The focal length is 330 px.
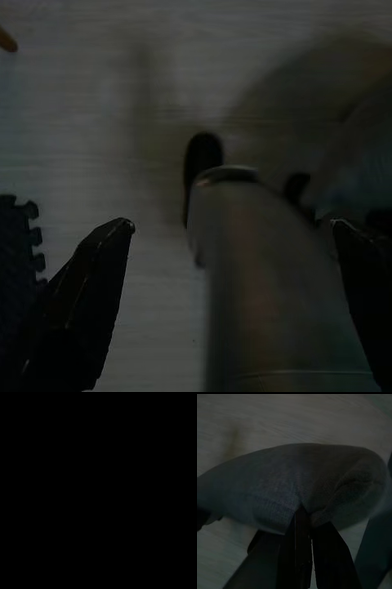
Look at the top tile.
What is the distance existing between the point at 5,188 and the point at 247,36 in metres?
0.518

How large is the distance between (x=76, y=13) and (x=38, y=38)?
81 millimetres

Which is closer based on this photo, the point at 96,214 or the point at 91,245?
the point at 91,245

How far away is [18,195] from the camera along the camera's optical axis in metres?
0.629

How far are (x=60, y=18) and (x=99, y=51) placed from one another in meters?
0.086

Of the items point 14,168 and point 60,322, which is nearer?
point 60,322

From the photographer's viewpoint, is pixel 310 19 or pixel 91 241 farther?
pixel 310 19

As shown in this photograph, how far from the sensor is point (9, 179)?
628 millimetres

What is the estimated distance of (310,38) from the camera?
555mm

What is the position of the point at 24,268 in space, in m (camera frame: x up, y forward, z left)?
(-0.136, 0.637, 0.324)

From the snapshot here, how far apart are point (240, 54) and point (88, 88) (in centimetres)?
27.6

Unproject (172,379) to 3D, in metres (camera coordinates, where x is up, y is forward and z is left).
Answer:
(-0.373, 0.676, 0.047)

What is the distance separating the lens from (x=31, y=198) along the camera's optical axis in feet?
2.063

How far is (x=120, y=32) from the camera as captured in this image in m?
0.585

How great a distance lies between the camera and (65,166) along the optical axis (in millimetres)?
623

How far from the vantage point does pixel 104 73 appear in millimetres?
597

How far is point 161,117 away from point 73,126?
16.3 centimetres

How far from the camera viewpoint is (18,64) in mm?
596

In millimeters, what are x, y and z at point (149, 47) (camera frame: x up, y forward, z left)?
(260, 584, 82)

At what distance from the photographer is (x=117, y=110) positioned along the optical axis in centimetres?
60.2

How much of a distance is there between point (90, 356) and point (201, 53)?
57.5cm
